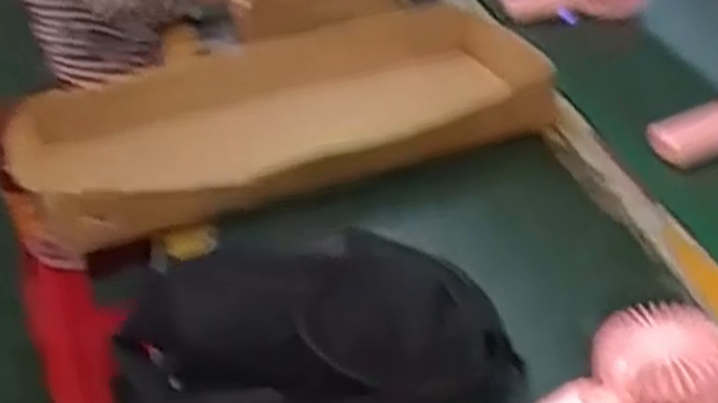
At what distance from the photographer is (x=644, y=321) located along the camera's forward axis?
0.65m

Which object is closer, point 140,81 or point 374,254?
point 374,254

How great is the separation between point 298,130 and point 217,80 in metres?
0.10

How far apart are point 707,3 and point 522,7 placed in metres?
0.23

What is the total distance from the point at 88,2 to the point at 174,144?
259 millimetres

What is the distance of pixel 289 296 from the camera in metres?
0.69

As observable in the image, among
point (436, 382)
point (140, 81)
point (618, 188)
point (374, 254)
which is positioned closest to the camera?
point (436, 382)

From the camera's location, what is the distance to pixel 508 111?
92.9cm

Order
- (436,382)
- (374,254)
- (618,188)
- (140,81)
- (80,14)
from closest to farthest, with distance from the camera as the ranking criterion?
(436,382) < (374,254) < (618,188) < (140,81) < (80,14)

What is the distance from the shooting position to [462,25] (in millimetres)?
1098

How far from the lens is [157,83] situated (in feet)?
3.67

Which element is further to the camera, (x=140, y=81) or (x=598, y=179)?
(x=140, y=81)

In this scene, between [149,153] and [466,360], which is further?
[149,153]

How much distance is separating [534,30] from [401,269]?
0.70 m

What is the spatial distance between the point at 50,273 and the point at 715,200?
3.485ft

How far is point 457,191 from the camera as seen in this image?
0.93 m

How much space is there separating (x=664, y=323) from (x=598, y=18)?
0.70 meters

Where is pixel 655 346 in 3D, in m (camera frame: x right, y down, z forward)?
(0.191, 0.094, 0.641)

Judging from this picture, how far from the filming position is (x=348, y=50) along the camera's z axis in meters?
1.10

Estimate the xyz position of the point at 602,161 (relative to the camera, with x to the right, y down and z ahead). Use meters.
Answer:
(0.214, -0.036, 0.887)

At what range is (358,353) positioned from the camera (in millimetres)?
659

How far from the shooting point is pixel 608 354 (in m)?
0.65

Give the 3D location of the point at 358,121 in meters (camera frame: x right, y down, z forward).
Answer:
(0.000, -0.089, 1.149)
